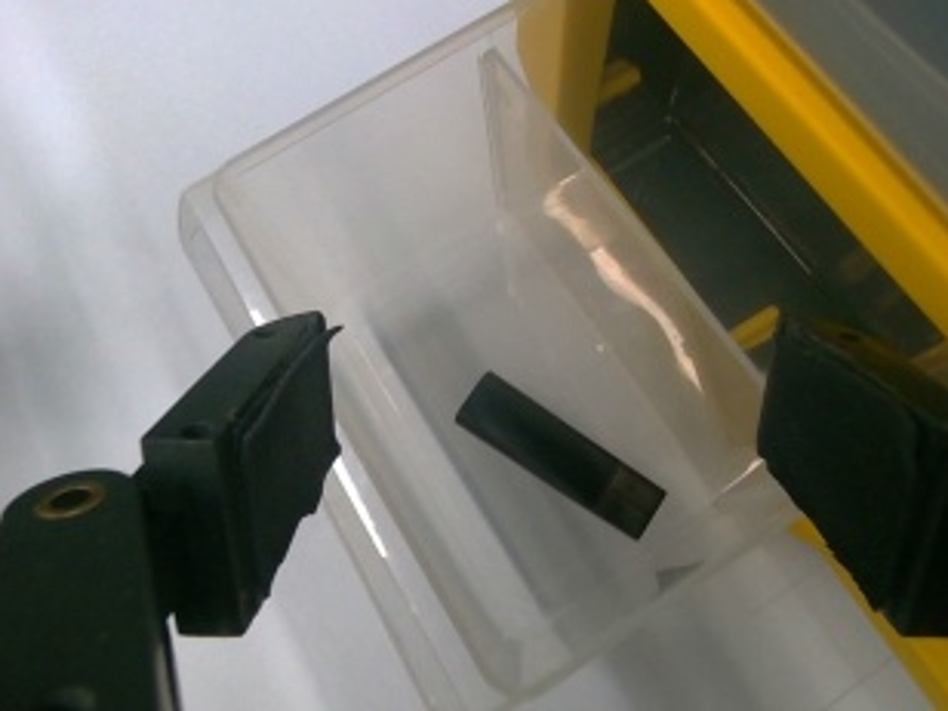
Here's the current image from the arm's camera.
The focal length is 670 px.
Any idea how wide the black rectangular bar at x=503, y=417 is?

In reality, the black rectangular bar at x=503, y=417 is 1.6 cm wide.

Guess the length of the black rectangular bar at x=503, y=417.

At full length, the black rectangular bar at x=503, y=417 measures close to 6.0 cm.

